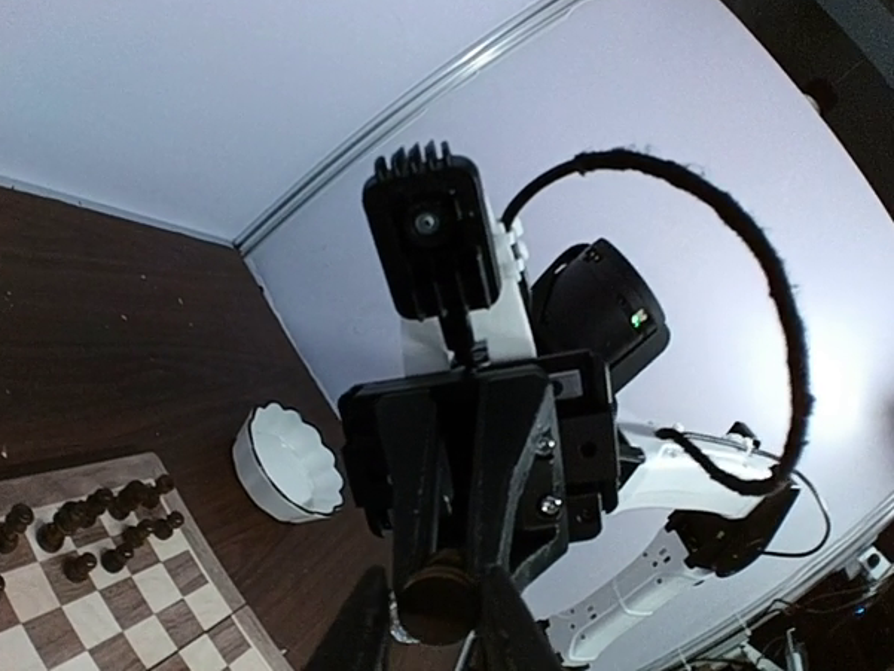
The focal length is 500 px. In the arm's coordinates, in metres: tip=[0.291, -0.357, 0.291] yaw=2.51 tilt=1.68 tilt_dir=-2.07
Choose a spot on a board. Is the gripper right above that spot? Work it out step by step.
Board: pixel (171, 612)
Going straight down, the gripper lands at: (436, 587)
Gap right in the image: about 0.029 m, after correcting for the viewing angle (in raw pixels, the point is left of the landing spot)
Gap up in the image: about 0.136 m, after correcting for the viewing angle (in raw pixels, the point is below the landing spot)
Image right, in the arm's axes = (cos(yaw), sin(yaw)) = (cos(2.51), sin(2.51)) = (-0.807, 0.590)
Image up, in the arm's axes = (-sin(yaw), cos(yaw)) = (-0.590, -0.807)
Move = gap right * image right + gap up * image up = 0.029 * (-0.807, 0.590) + 0.136 * (-0.590, -0.807) = (-0.104, -0.093) m
Target = tip + move = (0.291, -0.357) + (-0.104, -0.093) = (0.187, -0.450) m
Length of the move = sqrt((-0.104)^2 + (-0.093)^2) = 0.140 m
Lined up (within 0.02 m)? 0.140 >= 0.02, so no
